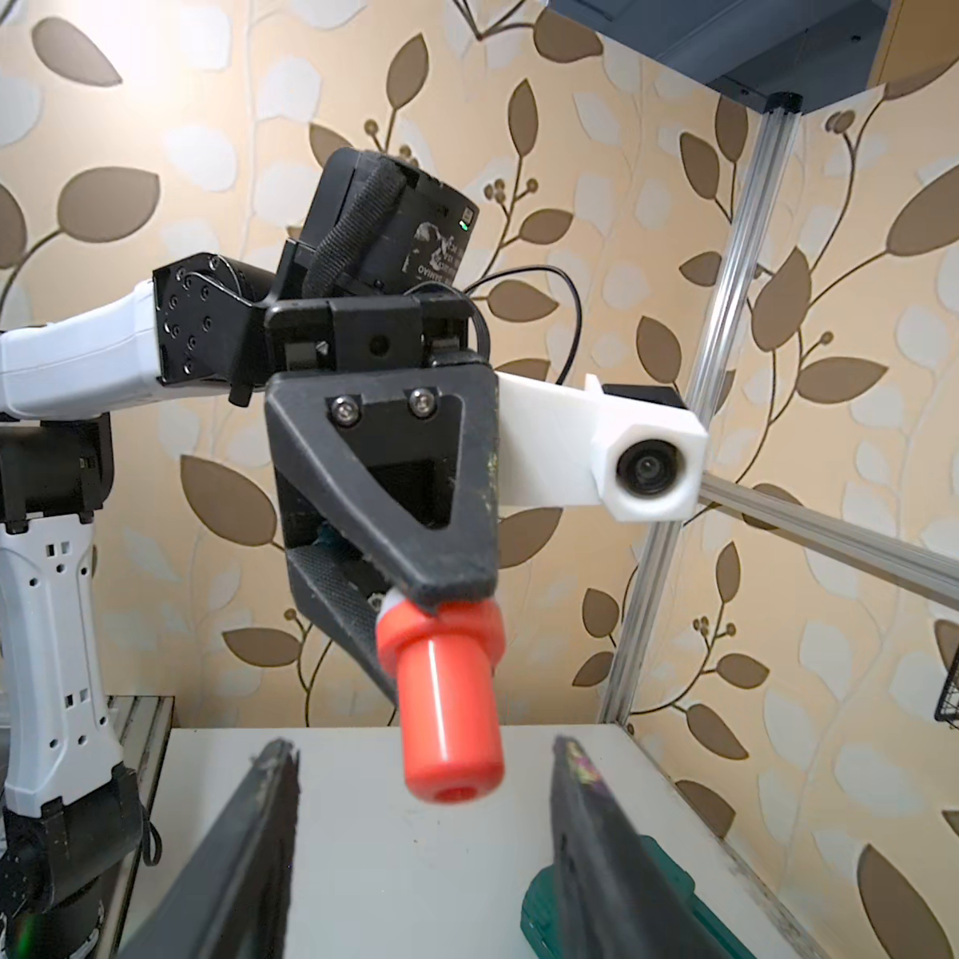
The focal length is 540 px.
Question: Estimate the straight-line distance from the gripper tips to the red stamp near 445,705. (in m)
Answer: It measures 0.012 m.

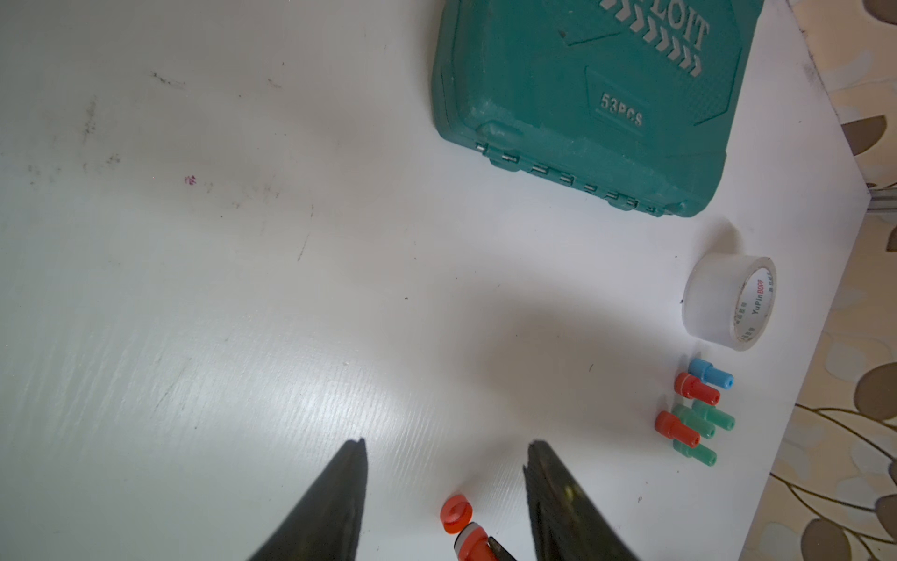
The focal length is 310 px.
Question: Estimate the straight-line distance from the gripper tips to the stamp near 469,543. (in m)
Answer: It measures 0.183 m.

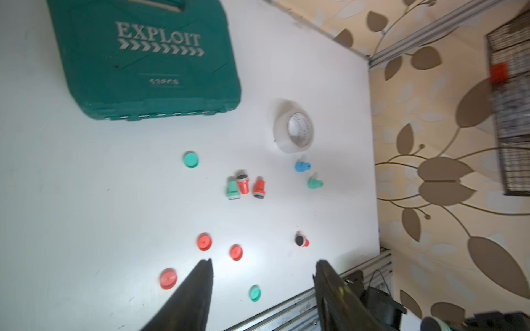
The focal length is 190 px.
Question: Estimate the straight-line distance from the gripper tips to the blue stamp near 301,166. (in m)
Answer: It measures 0.394 m.

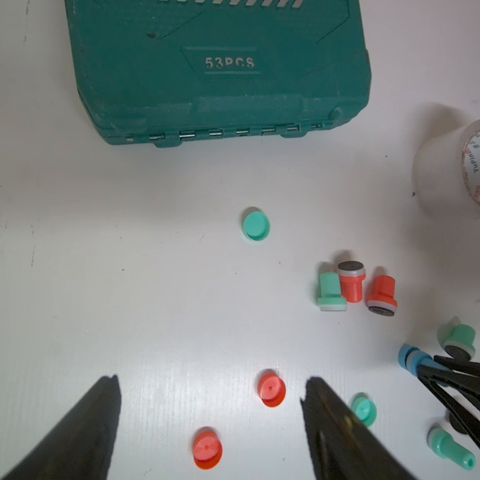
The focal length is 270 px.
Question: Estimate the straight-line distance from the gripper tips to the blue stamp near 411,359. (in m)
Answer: It measures 0.293 m.

